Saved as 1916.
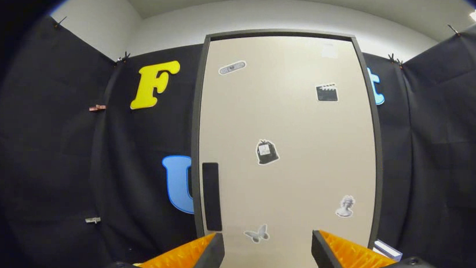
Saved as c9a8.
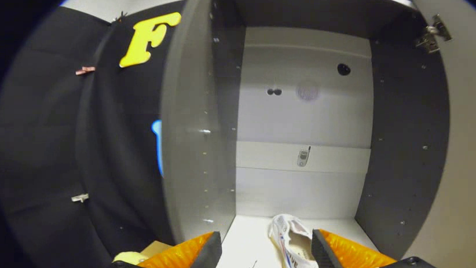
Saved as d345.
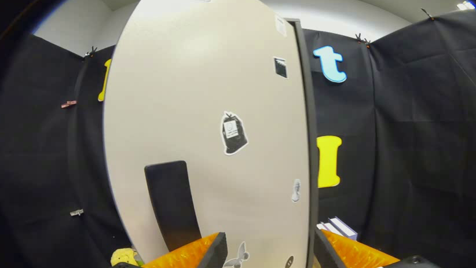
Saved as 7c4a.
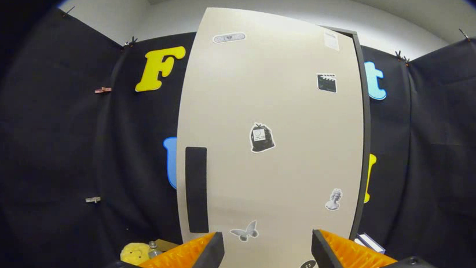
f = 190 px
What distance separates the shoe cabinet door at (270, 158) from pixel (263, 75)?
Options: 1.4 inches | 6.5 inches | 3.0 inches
6.5 inches
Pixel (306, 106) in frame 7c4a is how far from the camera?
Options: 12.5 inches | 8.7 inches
12.5 inches
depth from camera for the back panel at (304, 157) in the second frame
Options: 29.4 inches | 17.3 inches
17.3 inches
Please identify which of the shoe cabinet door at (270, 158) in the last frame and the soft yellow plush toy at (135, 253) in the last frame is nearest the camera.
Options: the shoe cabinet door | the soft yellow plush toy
the shoe cabinet door
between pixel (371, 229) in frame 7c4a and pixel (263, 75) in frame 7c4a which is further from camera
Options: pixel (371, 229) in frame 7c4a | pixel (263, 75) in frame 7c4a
pixel (371, 229) in frame 7c4a
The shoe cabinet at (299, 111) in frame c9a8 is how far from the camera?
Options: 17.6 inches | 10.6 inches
17.6 inches
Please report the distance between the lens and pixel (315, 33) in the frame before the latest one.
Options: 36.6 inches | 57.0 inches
36.6 inches
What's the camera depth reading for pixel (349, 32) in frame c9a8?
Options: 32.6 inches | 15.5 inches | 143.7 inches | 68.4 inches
15.5 inches
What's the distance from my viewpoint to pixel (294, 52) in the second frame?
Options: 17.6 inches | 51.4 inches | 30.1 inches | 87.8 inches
17.6 inches
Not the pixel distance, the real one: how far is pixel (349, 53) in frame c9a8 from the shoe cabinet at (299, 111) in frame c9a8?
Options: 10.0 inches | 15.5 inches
10.0 inches
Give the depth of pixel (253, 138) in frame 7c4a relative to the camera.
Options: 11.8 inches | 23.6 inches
11.8 inches
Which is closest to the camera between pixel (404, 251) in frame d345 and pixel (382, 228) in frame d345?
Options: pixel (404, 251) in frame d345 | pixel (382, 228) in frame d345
pixel (404, 251) in frame d345
